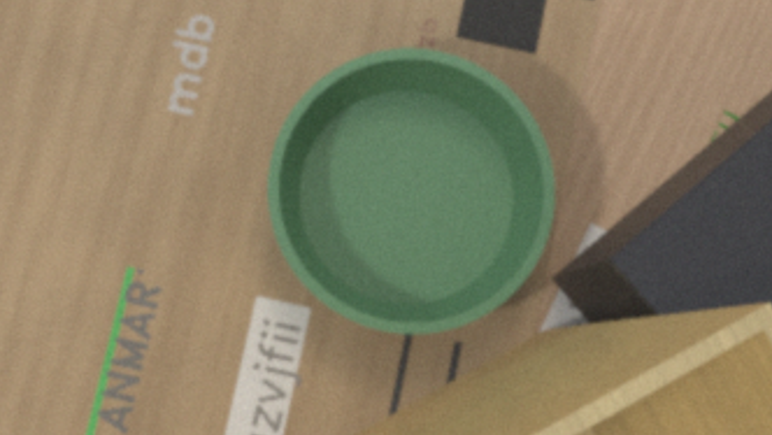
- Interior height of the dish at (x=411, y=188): 1.9 cm
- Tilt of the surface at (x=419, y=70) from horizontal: 73 degrees
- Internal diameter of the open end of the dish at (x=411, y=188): 7.3 cm
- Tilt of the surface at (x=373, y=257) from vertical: 90 degrees
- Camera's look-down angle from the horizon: 83 degrees
